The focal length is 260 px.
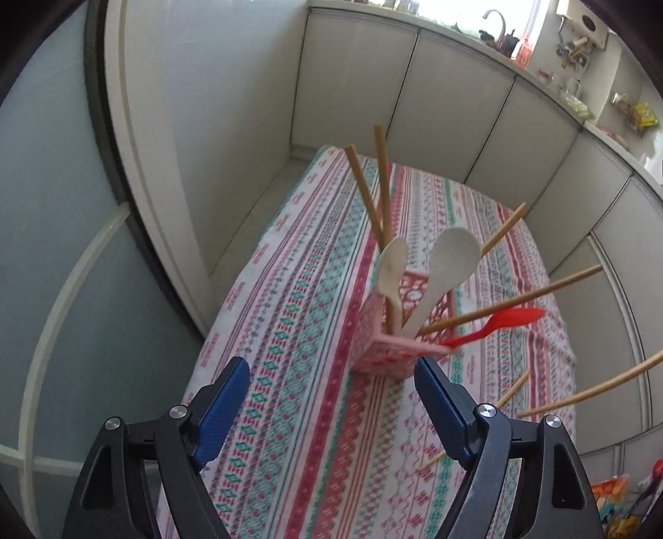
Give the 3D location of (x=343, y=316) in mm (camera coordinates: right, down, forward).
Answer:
(13, 30, 303)

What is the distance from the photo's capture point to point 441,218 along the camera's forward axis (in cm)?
46.5

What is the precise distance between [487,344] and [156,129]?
484mm

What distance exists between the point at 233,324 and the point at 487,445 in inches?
10.47

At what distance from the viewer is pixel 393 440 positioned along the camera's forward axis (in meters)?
0.232

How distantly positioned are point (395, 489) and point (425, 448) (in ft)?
0.188

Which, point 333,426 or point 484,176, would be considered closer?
point 333,426

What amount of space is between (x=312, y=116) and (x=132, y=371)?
106.5 cm

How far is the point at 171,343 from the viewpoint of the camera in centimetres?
35.4

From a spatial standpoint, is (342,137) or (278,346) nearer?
(278,346)

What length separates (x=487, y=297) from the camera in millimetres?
374

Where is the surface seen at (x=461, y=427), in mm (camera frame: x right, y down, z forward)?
(41, 44, 67)

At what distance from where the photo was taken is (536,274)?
0.441m

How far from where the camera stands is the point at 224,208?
2.092 feet

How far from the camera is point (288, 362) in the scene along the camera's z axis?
25.9 cm

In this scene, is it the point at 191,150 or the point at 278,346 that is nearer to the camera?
the point at 278,346

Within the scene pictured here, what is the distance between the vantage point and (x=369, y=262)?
14.31 inches

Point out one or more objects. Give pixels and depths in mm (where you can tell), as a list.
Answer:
- long chopstick (602, 387)
- white rice paddle (452, 257): 208 mm
- red spoon (497, 324): 160 mm
- pink lattice basket (394, 353): 209 mm
- cream spoon (392, 265): 184 mm
- patterned tablecloth (298, 332): 281 mm
